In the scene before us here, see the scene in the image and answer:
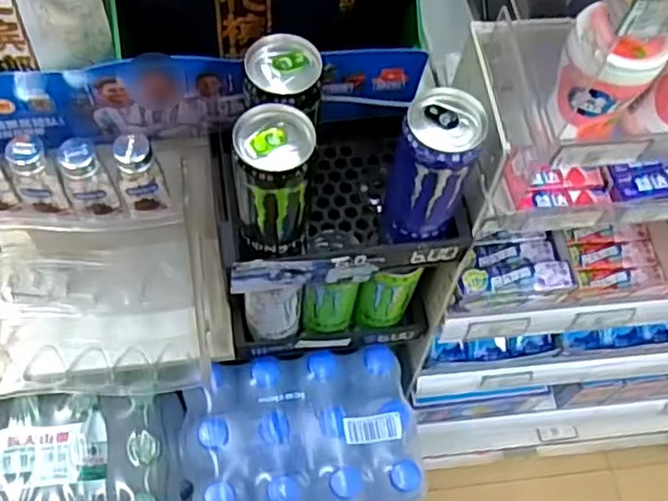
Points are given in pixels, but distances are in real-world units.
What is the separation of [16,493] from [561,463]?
0.967 meters

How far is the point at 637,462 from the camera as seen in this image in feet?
4.301

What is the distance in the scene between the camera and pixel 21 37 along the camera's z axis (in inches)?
19.34

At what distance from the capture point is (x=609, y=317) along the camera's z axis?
0.694 metres

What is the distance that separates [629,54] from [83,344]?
0.567m

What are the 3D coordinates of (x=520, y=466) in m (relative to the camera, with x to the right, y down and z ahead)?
(0.351, 0.409, 1.261)

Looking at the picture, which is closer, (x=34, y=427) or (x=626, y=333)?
(x=34, y=427)

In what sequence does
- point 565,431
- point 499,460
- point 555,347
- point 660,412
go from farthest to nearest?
point 499,460 → point 565,431 → point 660,412 → point 555,347

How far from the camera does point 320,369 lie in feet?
2.445

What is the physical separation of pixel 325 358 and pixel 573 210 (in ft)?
1.086

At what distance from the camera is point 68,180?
1.804 feet

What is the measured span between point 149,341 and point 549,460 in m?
0.877

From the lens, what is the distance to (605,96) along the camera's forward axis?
40.7 centimetres

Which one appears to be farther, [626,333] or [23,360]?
[626,333]

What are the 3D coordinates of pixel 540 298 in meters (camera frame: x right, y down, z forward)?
(0.197, 0.046, 0.644)

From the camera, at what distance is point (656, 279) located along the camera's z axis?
0.673m

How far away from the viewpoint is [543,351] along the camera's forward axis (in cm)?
79.9

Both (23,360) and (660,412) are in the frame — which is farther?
(660,412)

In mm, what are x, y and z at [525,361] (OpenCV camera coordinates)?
(229, 134, 805)

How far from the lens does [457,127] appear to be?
45.4 centimetres

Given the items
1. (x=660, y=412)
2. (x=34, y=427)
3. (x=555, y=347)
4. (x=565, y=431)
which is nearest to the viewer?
(x=34, y=427)

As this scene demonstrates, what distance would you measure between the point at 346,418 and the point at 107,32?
43.8 centimetres

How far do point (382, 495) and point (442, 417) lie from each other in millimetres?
245
